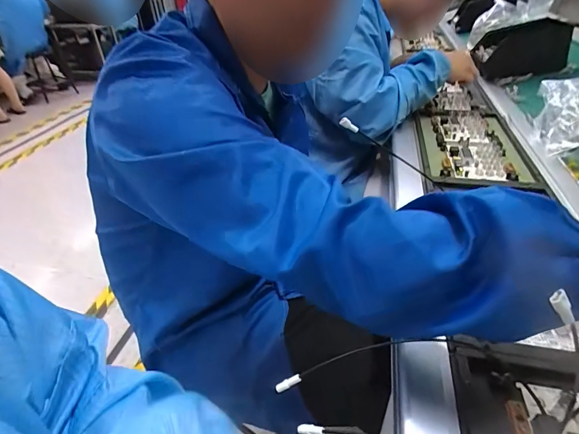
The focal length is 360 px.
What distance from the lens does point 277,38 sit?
664 mm

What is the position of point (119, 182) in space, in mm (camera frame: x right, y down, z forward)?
(-213, -44, 449)

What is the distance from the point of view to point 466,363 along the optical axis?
35.5 centimetres

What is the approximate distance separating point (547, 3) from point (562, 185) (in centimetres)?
100.7

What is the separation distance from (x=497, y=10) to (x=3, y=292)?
5.123 feet

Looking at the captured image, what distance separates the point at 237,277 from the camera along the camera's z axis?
20.92 inches

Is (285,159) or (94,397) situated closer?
(94,397)

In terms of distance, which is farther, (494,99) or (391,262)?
(494,99)

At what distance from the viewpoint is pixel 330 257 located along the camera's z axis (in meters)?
0.30

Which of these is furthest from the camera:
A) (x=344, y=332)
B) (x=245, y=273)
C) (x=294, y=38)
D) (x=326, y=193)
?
(x=294, y=38)

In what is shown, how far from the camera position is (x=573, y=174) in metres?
0.63

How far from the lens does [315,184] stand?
344mm

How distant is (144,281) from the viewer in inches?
23.14

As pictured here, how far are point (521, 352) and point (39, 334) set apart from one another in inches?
16.76

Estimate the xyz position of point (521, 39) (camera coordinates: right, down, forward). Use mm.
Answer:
(683, -524, 1051)

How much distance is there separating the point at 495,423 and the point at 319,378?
0.32m

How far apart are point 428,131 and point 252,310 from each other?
0.56 meters

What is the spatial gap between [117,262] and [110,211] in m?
0.10

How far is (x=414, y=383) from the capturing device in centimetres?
34.8

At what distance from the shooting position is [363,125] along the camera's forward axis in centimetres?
81.4

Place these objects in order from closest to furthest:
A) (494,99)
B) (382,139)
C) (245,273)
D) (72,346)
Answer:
(72,346) < (245,273) < (382,139) < (494,99)

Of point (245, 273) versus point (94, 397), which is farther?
point (245, 273)

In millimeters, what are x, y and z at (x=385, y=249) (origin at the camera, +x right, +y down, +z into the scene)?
(75, 26, 279)
